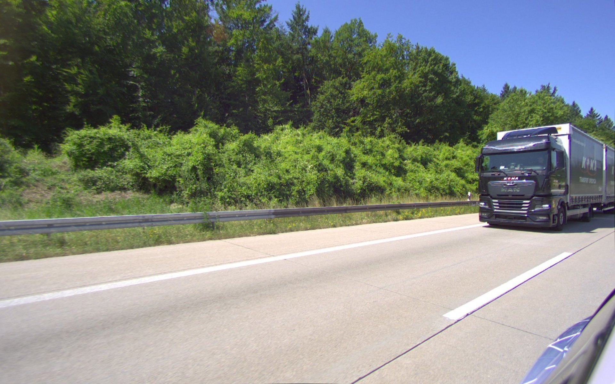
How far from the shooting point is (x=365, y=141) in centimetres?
2510

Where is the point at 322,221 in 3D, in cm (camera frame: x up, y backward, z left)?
(-121, -1201, -73)

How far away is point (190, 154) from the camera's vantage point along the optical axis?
47.0 ft

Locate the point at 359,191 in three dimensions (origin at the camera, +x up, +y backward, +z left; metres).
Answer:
(-0.16, -19.26, -3.40)

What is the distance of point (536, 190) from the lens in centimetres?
1138

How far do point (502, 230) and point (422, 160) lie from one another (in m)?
18.3

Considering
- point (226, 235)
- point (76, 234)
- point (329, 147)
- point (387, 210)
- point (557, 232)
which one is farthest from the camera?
point (329, 147)

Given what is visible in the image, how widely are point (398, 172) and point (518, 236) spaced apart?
15635mm

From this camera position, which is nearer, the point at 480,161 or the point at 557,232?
the point at 557,232

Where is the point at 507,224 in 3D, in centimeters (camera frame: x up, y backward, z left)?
(-144, -1308, -840)

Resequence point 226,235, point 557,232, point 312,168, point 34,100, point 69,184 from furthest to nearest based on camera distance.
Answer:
point 34,100, point 312,168, point 69,184, point 557,232, point 226,235

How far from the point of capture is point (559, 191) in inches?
449

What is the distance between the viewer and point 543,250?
25.3 ft

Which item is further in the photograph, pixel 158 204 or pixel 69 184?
pixel 69 184

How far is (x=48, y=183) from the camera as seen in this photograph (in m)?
12.5

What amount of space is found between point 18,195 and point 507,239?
16274 millimetres

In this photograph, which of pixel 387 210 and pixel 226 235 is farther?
pixel 387 210

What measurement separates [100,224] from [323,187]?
1060 cm

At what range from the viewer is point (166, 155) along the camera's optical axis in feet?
45.6

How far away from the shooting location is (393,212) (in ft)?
52.2

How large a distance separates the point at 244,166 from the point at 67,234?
28.4 ft

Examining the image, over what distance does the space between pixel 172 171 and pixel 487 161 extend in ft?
42.6

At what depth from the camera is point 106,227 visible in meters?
7.86
